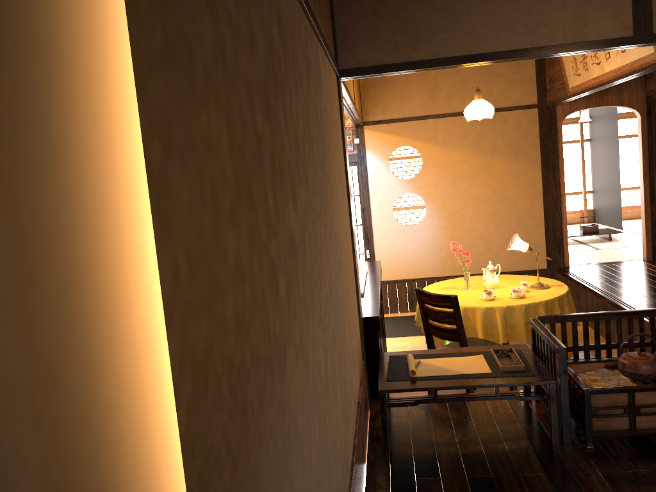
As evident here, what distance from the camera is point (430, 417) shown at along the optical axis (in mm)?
3282

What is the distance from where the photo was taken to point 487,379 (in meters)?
2.89

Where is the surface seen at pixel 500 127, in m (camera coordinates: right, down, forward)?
(2.14, -1.27, 7.03)

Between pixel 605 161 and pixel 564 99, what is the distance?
4694 mm

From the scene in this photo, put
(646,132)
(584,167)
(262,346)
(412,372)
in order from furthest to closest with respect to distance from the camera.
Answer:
(584,167) → (646,132) → (412,372) → (262,346)

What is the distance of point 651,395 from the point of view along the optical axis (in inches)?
108

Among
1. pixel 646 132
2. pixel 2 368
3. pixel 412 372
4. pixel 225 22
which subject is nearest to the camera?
pixel 2 368

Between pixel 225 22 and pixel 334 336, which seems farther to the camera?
pixel 334 336

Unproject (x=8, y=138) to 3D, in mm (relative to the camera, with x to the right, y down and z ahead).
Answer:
(-245, -69, 434)

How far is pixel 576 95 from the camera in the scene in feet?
19.2

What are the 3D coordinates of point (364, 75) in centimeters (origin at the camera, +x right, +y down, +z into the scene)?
(21, -90, 332)

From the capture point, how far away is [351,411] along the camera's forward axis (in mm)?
2422

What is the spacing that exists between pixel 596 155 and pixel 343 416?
10.1 metres

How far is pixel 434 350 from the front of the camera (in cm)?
341

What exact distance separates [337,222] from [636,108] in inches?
231

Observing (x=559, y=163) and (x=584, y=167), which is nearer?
(x=559, y=163)

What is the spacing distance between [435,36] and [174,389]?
3.09 meters

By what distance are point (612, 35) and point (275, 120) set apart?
2.72 meters

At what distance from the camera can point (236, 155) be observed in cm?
87

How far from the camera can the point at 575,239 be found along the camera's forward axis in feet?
30.2

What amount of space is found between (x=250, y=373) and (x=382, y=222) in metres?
6.51

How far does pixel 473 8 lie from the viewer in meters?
3.23

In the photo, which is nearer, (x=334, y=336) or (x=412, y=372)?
(x=334, y=336)
